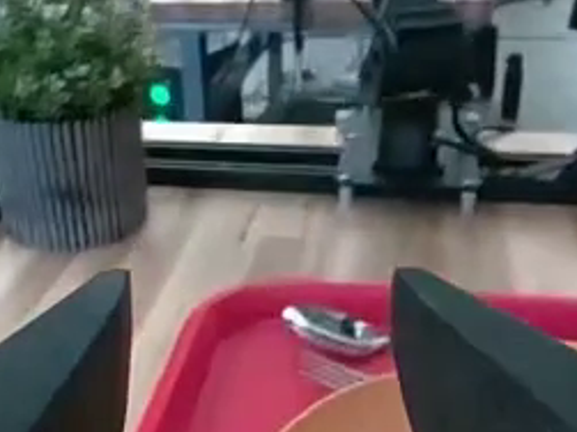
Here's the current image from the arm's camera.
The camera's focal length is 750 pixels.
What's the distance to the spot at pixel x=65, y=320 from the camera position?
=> Close to 8.3 centimetres.
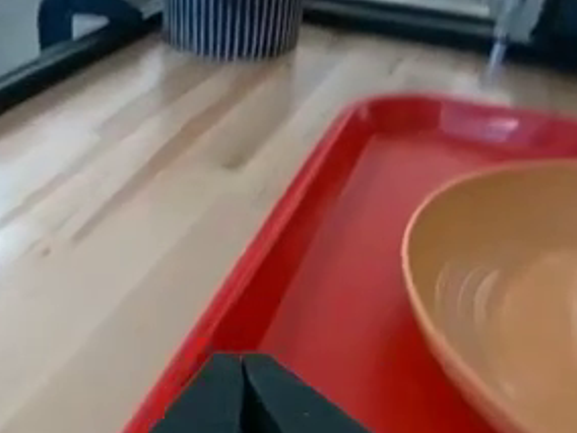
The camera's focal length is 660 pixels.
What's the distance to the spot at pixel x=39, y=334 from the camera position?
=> Close to 26.8 centimetres.
